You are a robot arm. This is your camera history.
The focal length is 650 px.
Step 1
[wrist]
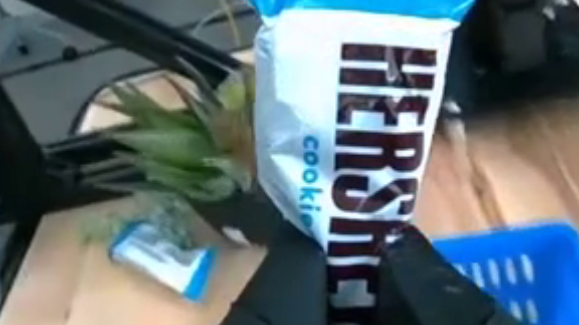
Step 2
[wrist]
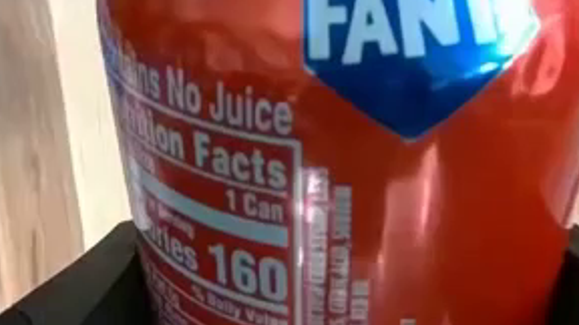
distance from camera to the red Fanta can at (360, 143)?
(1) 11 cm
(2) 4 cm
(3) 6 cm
3
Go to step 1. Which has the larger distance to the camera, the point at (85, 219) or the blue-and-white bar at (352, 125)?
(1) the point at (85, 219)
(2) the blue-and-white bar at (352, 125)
1
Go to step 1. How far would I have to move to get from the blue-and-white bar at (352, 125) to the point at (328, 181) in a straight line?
1 cm
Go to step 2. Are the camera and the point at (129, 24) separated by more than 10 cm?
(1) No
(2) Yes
1
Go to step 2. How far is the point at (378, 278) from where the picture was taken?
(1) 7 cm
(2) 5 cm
1
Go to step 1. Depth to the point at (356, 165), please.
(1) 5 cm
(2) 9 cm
2
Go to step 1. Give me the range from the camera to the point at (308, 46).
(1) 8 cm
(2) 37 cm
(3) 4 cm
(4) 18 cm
1
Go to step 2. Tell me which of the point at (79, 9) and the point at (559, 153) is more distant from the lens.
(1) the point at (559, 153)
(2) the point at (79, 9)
2
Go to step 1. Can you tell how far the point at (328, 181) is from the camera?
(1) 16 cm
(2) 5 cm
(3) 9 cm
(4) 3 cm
3
